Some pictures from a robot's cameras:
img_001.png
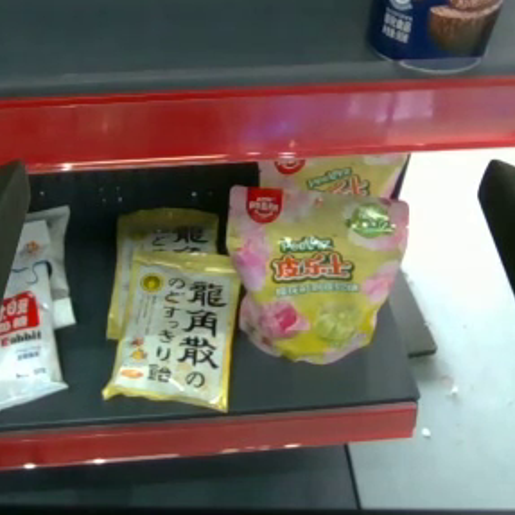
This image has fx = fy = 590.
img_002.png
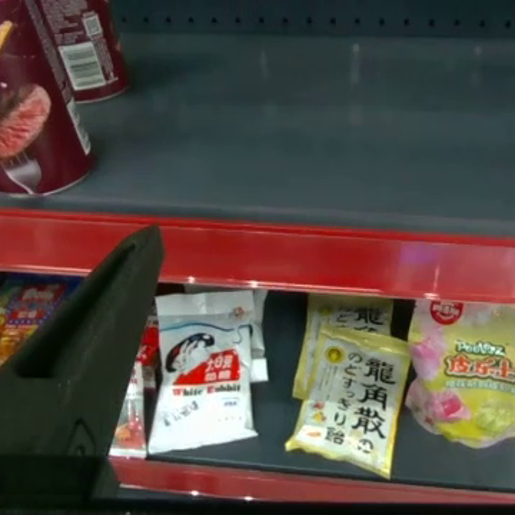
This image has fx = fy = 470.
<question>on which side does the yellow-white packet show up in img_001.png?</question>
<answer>Left.</answer>
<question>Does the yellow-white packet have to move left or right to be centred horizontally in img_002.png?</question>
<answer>Left.</answer>
